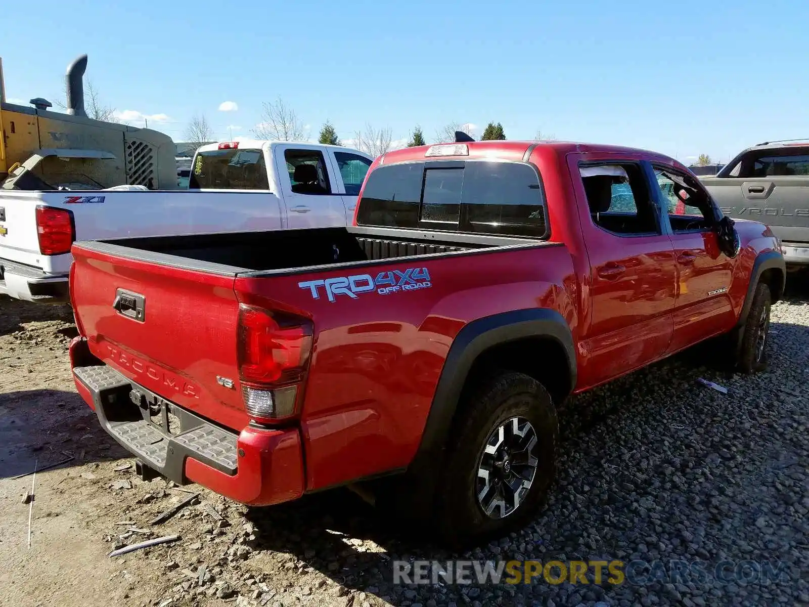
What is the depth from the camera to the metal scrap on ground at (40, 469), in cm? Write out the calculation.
Edge pixels: (12, 479), (74, 458)
Real span across the line of sight ≈ 39.1 cm
Apparent span = √((74 - 12)² + (479 - 458)²) = 65 px
Focal length ≈ 600 px
Distance from the camera = focal length × real span / apparent span = 600 × 39.1 / 65 = 360.9 cm
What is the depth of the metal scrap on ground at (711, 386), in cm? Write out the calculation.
Edge pixels: (696, 379), (728, 392)
Real span across the line of sight ≈ 28.8 cm
Apparent span = √((728 - 696)² + (392 - 379)²) = 35 px
Distance from the camera = focal length × real span / apparent span = 600 × 28.8 / 35 = 493.7 cm
